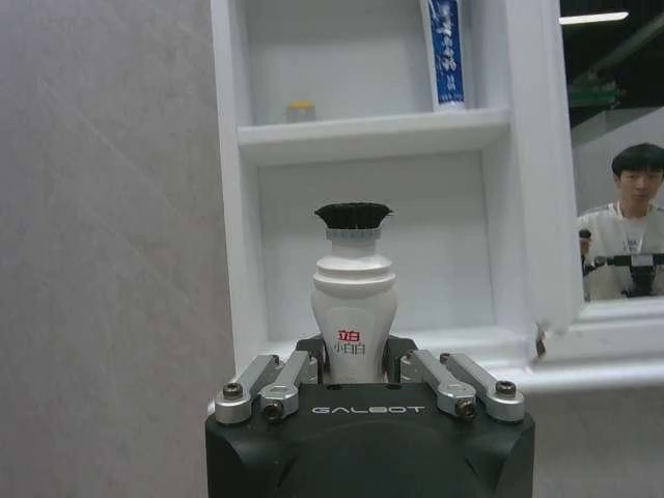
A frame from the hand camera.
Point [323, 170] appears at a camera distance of 19.0 inches.
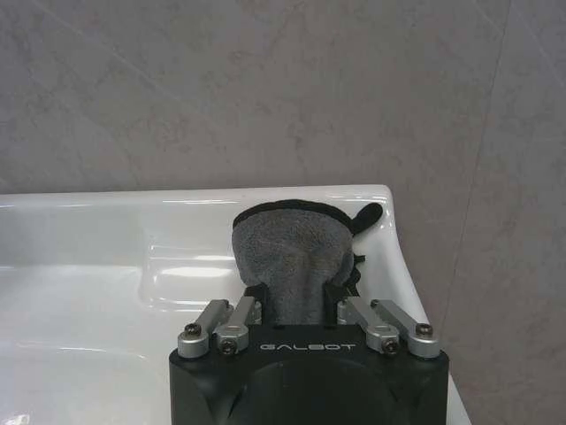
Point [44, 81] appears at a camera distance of 11.5 inches.
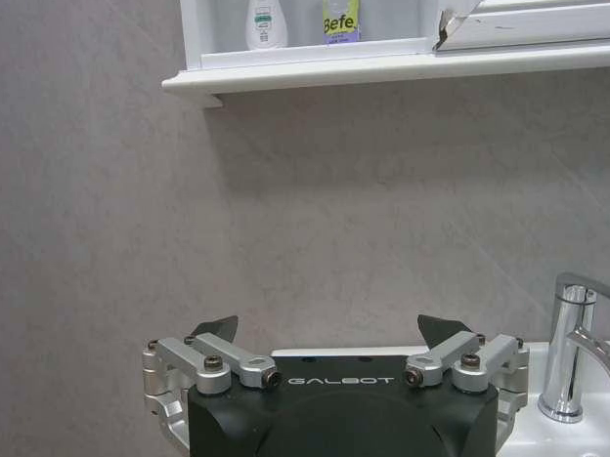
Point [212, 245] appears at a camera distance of 15.7 inches.
